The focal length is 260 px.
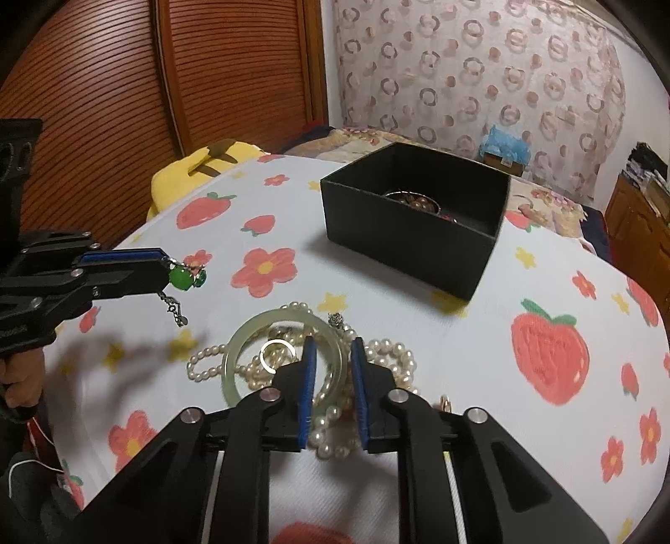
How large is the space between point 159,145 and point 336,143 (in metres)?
0.78

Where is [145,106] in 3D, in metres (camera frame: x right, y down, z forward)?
(-0.605, -0.568, 0.509)

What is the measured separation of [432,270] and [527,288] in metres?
0.09

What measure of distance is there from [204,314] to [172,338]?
3.2 cm

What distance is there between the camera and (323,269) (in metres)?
0.20

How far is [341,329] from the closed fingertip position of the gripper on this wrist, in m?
0.02

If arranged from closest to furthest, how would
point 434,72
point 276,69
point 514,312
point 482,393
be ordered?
1. point 482,393
2. point 514,312
3. point 276,69
4. point 434,72

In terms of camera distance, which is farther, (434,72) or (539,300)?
(434,72)

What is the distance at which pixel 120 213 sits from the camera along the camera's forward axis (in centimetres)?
60.4

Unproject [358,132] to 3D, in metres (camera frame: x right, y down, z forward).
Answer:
(0.135, -0.812, 1.222)

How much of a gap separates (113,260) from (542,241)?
0.35m

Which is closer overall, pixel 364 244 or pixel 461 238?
pixel 461 238

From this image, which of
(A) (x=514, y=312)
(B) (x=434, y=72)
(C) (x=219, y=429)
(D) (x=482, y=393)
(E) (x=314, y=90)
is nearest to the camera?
(C) (x=219, y=429)

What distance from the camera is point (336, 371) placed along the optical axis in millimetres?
132

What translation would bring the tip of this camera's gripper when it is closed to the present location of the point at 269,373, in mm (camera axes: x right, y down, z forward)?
(-38, 16, 10)

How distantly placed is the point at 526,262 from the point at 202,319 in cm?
27.6

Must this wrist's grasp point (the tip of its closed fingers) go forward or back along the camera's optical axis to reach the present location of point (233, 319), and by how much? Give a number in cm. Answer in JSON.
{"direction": "forward", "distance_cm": 4.1}

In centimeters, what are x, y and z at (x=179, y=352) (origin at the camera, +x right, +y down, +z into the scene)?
(-10.7, 4.8, 15.2)

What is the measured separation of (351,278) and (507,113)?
200.8 cm

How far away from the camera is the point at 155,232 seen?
0.880 ft

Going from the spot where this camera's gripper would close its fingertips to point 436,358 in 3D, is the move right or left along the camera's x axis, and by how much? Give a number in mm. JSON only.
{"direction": "right", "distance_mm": 60}

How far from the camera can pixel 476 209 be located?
224 millimetres

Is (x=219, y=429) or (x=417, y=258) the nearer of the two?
(x=219, y=429)

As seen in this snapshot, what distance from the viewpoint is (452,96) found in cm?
137.4

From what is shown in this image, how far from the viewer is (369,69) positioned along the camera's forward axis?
60.07 inches

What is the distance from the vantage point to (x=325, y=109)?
188.6 cm

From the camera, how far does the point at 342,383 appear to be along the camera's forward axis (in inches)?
5.03
